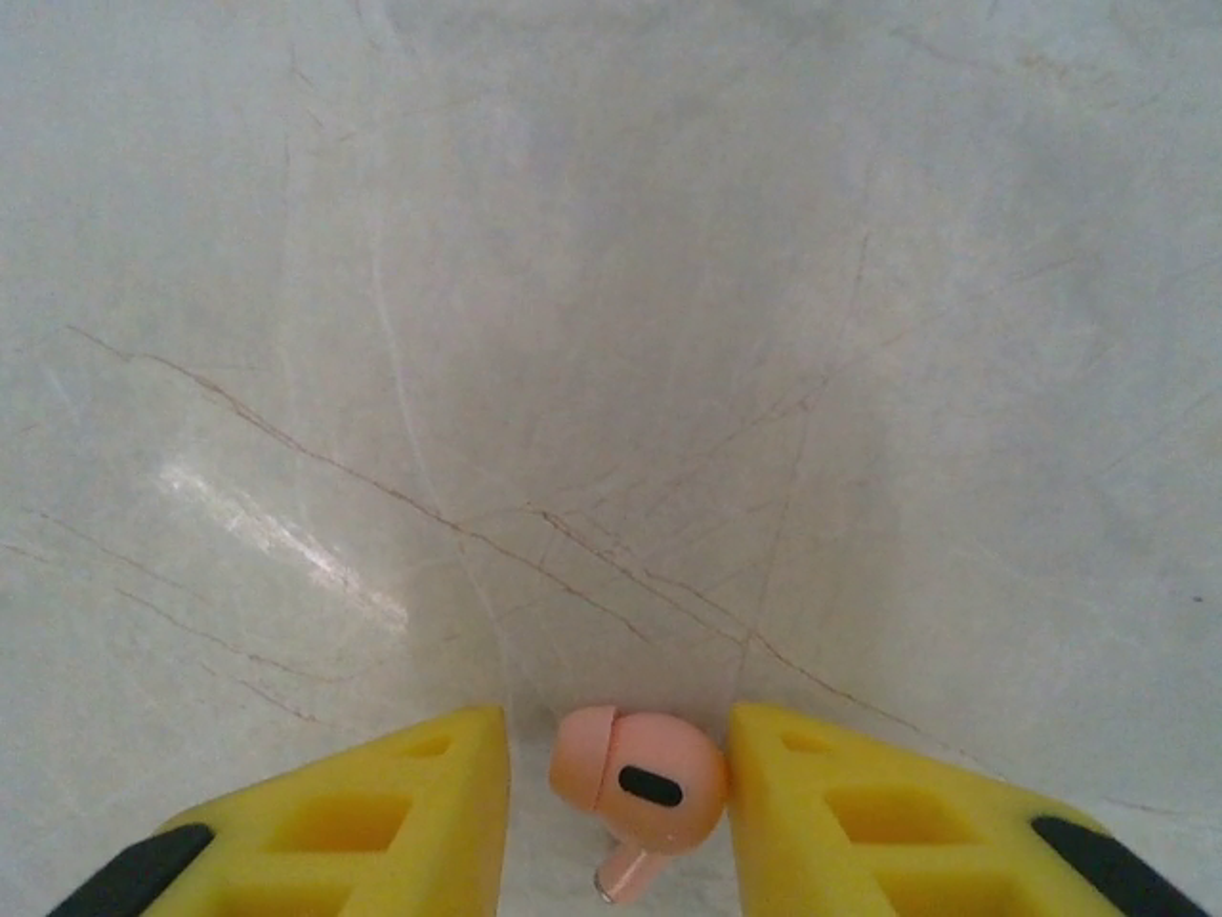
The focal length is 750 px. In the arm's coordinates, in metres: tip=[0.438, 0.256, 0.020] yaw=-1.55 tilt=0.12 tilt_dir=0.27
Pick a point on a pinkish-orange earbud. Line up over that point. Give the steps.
Pinkish-orange earbud: at (640, 778)
Going straight down, the gripper lands at: (614, 744)
Gap right in the image ≈ 0.003 m
Gap up in the image ≈ 0.003 m
Image right, in the arm's axes = (cos(yaw), sin(yaw)) = (cos(-1.55), sin(-1.55)) = (0.021, -1.000)
Image up, in the arm's axes = (-sin(yaw), cos(yaw)) = (1.000, 0.021)
Move = gap right × image right + gap up × image up = 0.003 × (0.021, -1.000) + 0.003 × (1.000, 0.021) = (0.003, -0.003) m
Target = tip + move = (0.438, 0.256) + (0.003, -0.003) = (0.441, 0.253) m
Distance to move = √(0.003² + (-0.003)²) = 0.004 m
Lined up already (within 0.02 m)? 0.004 < 0.02, so yes
